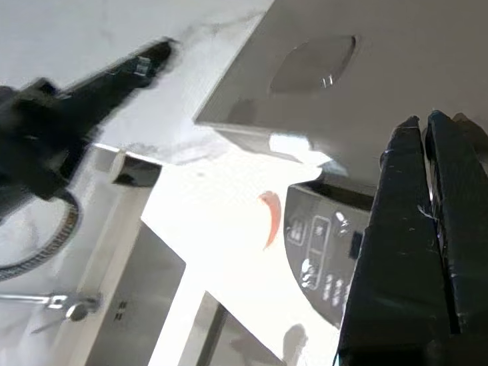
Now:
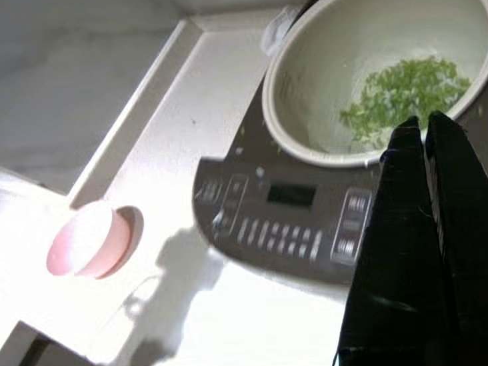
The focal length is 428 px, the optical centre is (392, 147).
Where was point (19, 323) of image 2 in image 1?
[205, 293]
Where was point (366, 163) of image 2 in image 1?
hidden
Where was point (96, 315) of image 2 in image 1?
[254, 293]
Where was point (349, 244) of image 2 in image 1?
hidden
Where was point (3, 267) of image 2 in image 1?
[191, 239]
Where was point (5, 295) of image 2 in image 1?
[194, 264]
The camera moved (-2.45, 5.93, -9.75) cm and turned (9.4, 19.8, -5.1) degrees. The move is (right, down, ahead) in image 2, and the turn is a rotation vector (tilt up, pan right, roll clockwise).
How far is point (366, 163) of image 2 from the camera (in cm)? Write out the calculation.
Match in image 1: hidden, so can't triangulate
Depth ≈ 31.4 cm
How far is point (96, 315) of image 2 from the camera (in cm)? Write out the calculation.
Match in image 1: (254, 293)
Lens distortion: small
Without the rotation = (254, 293) rotated by (-9.4, -19.8, 5.1) degrees = (18, 396)
Parallax in y = 396 − 315 = 81 px
Pixels from centre = 396 − 147 = 249 px
Depth = (focal length × move down − pixels from centre × move ahead) ÷ parallax = (428 × 5.93 − 249 × (-9.75)) ÷ 81 = (2538.04 − (-2427.75)) ÷ 81 = 4965.79 ÷ 81 = 61.3 cm
